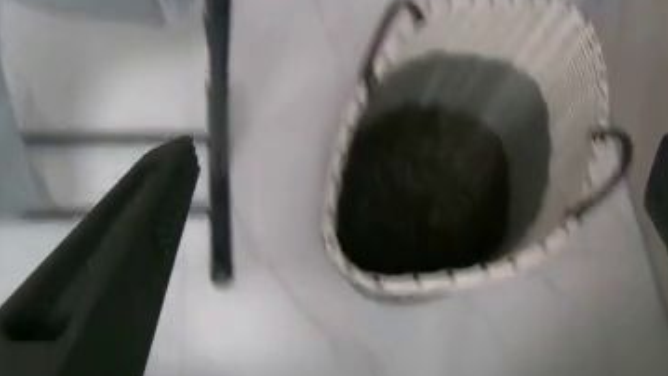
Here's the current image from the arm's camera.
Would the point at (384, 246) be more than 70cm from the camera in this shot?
Yes.
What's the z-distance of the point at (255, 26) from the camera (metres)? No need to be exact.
1.26m.
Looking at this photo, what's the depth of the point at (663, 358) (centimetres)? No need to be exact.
119cm.
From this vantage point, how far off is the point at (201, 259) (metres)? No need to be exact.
1.11m.
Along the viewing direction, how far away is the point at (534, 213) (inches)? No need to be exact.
35in.
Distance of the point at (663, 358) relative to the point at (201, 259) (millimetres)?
940mm.
